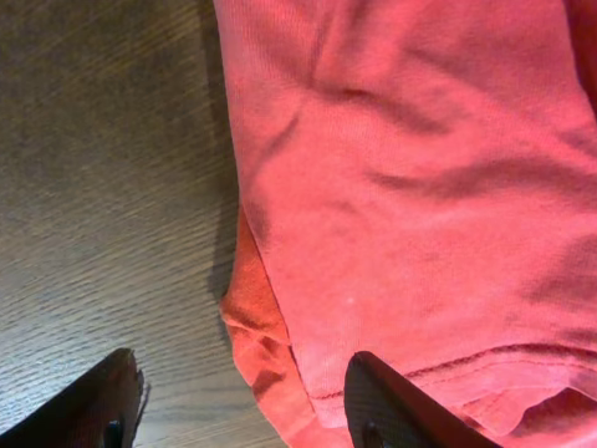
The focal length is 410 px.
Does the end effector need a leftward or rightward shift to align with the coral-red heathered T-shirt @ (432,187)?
right
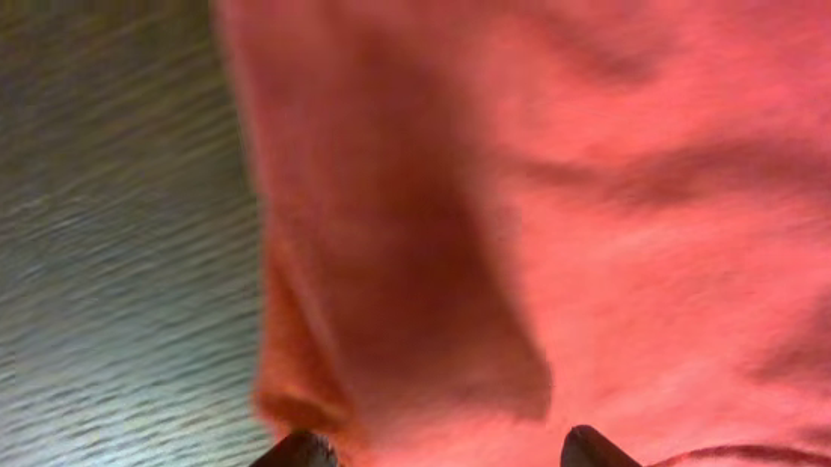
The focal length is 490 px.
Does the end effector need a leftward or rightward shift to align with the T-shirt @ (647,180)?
right
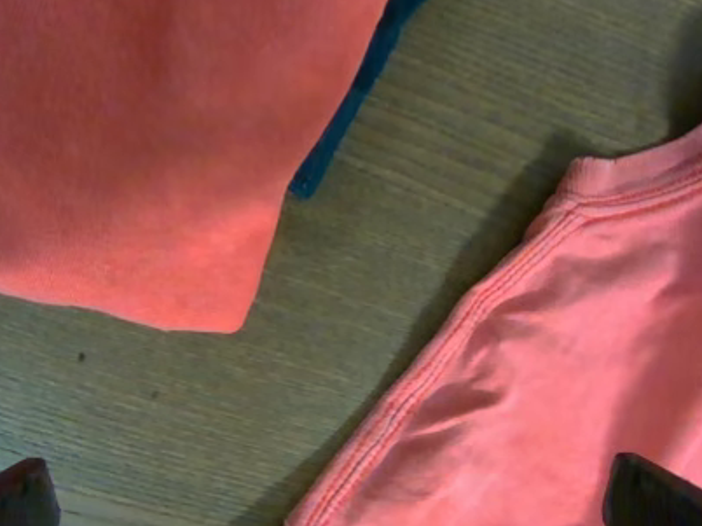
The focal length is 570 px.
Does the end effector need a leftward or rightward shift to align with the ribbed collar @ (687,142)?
right
